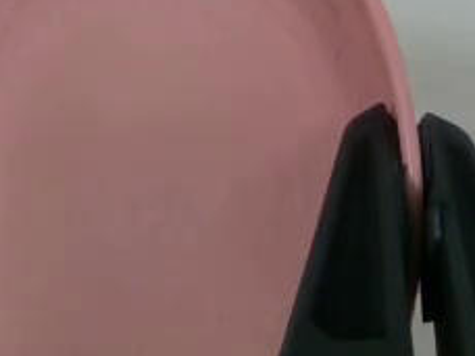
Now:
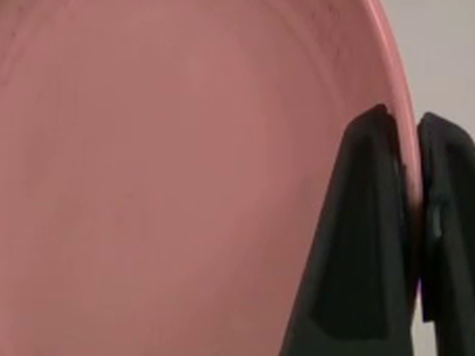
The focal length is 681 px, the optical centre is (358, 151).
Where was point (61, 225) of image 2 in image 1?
moved
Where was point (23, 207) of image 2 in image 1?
moved
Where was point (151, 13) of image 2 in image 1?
moved
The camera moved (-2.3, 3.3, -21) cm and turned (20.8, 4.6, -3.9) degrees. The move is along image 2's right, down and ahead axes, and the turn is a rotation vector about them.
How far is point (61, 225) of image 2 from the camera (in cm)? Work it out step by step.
Match in image 1: it moved, so can't triangulate
Depth ≈ 19.8 cm
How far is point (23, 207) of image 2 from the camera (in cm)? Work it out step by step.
Match in image 1: it moved, so can't triangulate
Depth ≈ 20.4 cm
